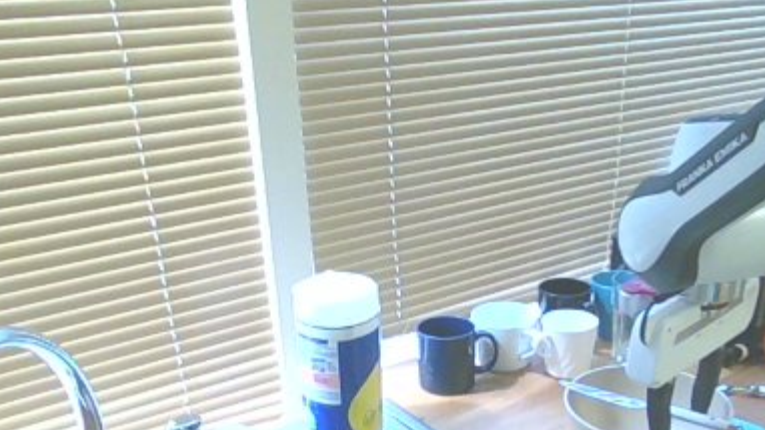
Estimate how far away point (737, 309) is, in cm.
86.2
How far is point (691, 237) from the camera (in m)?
0.619
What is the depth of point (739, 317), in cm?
87.1
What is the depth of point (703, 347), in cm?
83.6
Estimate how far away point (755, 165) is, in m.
0.545
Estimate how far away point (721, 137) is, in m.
0.575
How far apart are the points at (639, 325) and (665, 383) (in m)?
0.090
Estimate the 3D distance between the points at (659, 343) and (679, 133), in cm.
20.0
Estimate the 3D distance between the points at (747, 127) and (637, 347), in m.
0.284
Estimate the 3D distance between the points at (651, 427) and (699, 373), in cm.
9.6
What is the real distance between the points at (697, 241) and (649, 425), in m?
0.302
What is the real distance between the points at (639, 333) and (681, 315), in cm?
5.0
